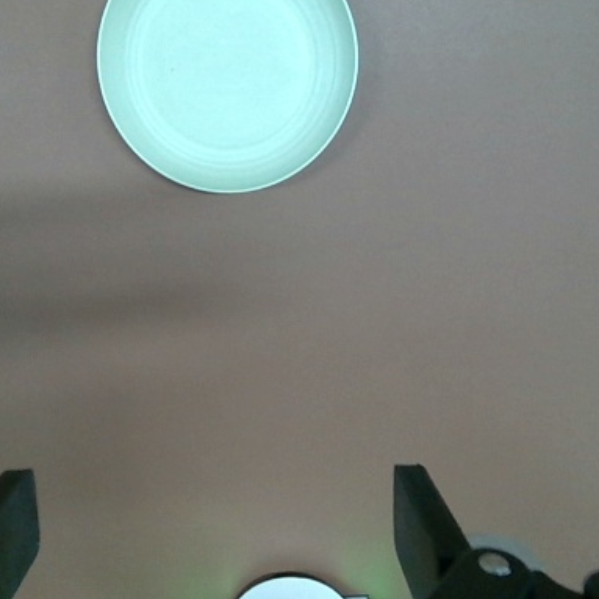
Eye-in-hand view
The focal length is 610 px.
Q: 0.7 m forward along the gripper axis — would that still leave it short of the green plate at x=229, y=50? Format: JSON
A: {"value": false}
